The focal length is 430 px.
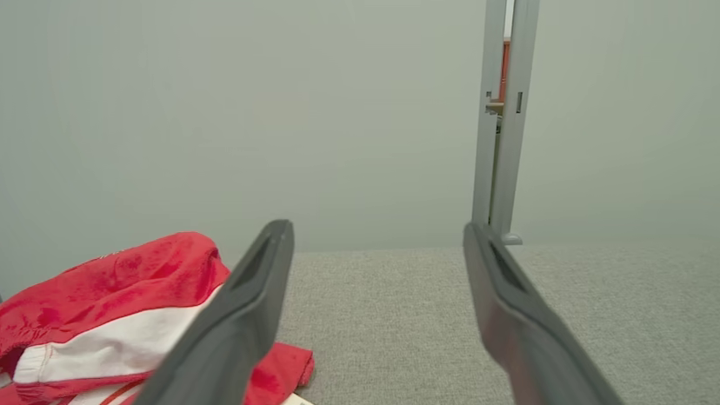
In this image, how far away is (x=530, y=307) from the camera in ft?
0.26

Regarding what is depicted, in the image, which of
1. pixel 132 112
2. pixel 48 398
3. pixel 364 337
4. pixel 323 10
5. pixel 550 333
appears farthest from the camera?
pixel 132 112

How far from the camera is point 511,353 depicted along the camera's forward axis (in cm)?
7.8

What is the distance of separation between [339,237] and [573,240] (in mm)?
440

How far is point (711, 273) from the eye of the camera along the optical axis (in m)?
0.41

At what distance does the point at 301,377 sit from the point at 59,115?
690mm

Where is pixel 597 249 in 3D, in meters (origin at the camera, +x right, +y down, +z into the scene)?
(0.265, 0.053, 0.468)

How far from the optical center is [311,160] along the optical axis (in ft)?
2.44

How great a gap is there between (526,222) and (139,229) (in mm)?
719

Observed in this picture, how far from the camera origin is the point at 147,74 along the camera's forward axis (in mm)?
691

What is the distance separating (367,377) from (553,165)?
1.947ft

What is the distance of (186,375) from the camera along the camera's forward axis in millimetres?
64

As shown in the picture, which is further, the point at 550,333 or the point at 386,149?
the point at 386,149

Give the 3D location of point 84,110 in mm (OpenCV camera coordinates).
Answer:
(-460, -154, 713)

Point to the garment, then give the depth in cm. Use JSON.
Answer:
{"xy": [103, 331], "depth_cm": 23.0}

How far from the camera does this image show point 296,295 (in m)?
0.40

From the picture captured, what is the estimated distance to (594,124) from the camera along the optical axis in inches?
28.27

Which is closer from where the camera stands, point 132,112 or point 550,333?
point 550,333
